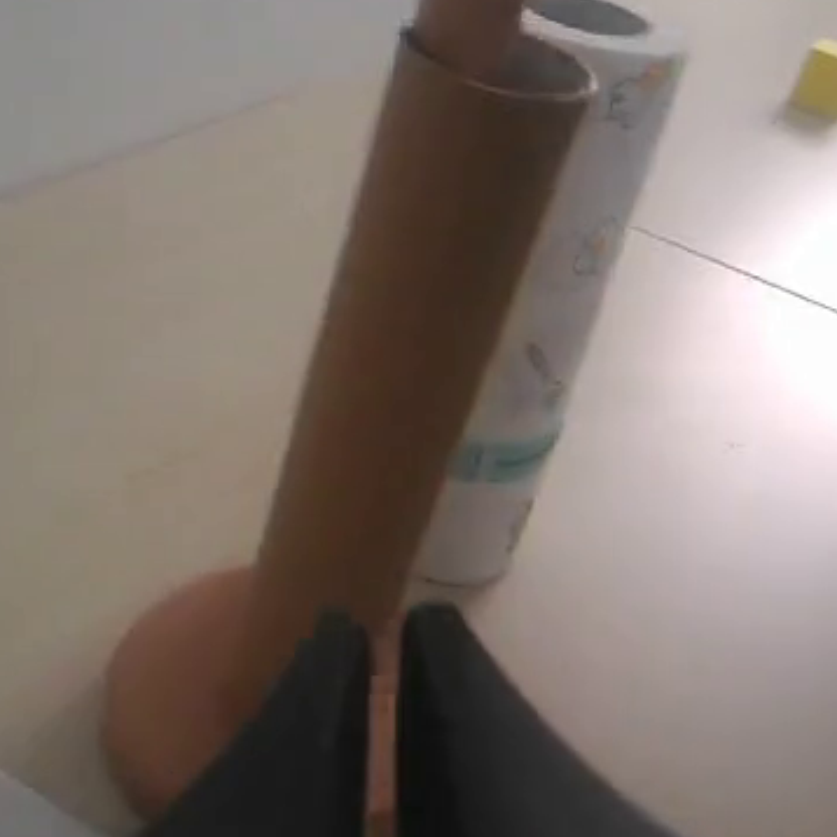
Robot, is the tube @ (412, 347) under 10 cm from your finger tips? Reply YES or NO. NO
